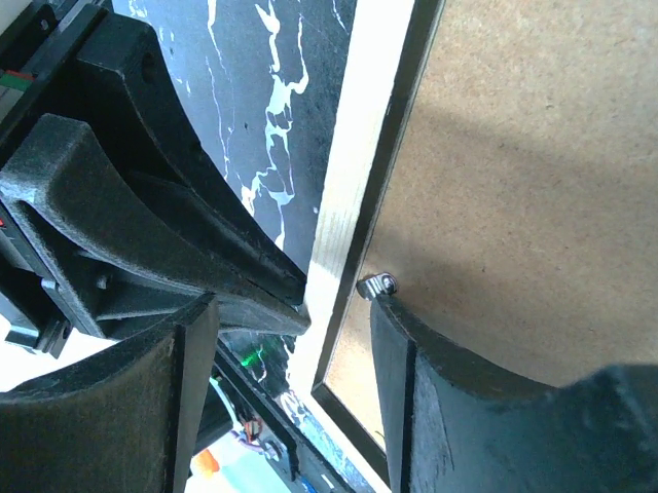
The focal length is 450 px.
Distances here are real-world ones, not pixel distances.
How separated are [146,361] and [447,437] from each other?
57 millimetres

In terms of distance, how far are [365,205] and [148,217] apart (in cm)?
6.2

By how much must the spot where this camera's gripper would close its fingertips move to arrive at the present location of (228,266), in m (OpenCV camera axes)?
(-0.021, -0.012, 0.001)

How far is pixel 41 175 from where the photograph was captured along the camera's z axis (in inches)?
3.45

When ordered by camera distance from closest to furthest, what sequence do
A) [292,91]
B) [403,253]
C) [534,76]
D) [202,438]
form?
1. [534,76]
2. [403,253]
3. [292,91]
4. [202,438]

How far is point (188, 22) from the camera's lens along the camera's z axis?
0.190 meters

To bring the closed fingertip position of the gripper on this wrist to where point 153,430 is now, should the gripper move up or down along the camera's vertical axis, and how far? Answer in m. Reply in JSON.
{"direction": "down", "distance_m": 0.017}

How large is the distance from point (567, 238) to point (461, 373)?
3.7 centimetres

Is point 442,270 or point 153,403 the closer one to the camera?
point 153,403

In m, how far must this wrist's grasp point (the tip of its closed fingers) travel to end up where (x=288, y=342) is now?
0.124

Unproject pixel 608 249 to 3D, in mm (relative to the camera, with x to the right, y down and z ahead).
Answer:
(54, 1, 88)

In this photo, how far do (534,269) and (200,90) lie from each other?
170 mm

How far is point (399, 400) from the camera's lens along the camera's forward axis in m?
0.102

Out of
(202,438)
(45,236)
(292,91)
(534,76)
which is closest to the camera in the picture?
(534,76)

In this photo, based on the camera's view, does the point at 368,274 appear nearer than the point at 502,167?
No

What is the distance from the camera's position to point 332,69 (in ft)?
0.448

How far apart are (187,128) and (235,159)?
0.073 meters

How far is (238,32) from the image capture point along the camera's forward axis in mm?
166

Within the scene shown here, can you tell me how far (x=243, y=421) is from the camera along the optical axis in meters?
0.419

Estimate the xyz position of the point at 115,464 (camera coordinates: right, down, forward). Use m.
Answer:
(-0.034, 0.035, 0.069)

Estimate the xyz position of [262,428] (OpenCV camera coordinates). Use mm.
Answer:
(-60, 165, 398)

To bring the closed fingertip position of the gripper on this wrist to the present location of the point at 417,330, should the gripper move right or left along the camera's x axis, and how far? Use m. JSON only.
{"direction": "right", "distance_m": 0.034}

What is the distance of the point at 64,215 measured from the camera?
9.5cm

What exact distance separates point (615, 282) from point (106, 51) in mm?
126

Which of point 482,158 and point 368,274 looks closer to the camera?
point 482,158

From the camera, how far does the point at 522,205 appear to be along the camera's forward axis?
0.318 ft

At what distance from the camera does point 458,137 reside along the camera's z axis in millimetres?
101
